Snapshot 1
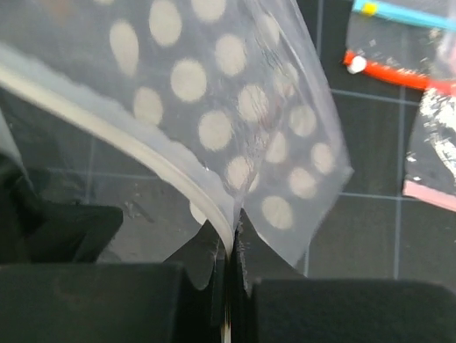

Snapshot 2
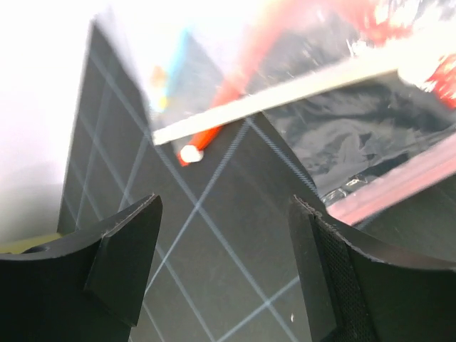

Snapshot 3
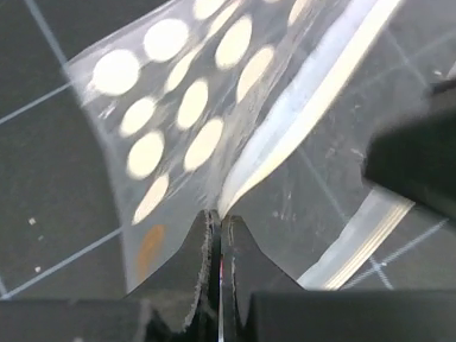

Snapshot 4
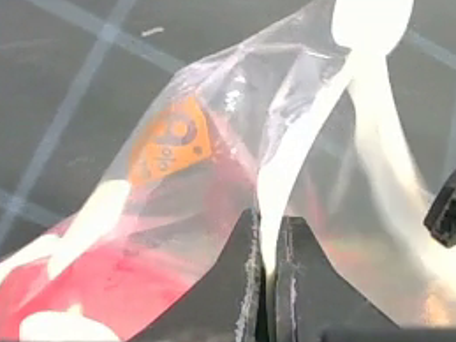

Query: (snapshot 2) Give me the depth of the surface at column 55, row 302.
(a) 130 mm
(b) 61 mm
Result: b
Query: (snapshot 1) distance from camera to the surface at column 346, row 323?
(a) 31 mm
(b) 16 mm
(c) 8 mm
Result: a
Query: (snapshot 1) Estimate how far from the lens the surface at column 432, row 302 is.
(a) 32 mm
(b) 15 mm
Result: a
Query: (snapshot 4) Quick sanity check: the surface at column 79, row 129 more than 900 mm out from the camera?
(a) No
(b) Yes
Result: a
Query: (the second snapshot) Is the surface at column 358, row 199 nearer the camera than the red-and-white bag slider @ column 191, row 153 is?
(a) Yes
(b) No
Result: a
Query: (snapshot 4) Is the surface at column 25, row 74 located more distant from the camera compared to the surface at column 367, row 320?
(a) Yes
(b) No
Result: a
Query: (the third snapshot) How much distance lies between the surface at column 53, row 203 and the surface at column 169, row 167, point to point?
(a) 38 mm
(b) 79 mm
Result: b
